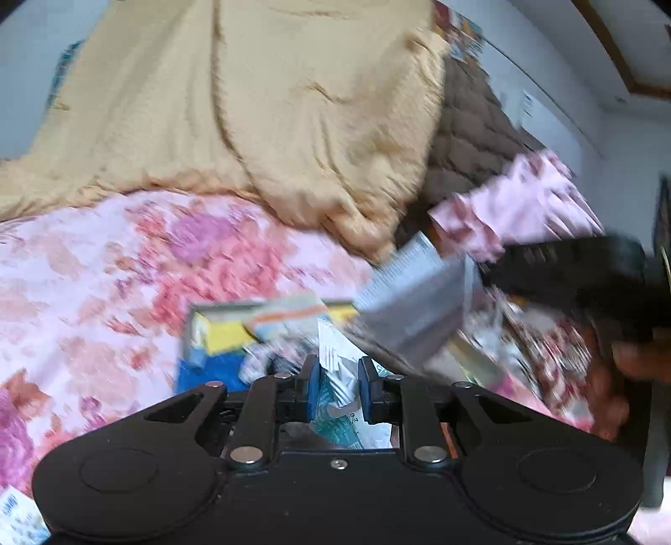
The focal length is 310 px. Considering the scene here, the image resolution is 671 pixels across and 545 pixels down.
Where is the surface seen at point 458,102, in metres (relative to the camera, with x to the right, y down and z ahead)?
(0.315, -0.496, 0.681)

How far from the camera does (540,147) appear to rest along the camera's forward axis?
1352 mm

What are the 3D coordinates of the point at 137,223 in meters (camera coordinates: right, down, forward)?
(-0.364, -0.120, 0.472)

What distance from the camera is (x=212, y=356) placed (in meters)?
0.353

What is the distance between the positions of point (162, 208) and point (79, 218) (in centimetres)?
17.4

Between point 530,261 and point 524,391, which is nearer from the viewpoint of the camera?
point 530,261

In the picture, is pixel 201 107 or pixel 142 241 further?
pixel 201 107

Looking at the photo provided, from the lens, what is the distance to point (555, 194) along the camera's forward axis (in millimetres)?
546

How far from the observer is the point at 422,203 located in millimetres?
738

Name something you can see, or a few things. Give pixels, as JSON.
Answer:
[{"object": "mask", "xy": [413, 306]}]

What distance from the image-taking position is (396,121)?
693 mm

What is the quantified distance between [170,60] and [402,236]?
82.6 centimetres

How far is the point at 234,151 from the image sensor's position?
2.209 ft

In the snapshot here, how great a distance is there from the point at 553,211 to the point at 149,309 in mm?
745

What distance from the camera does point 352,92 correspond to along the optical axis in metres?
0.845

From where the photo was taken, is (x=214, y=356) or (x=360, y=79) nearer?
(x=214, y=356)

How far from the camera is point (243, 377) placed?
320mm

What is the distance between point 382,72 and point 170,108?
0.615 meters
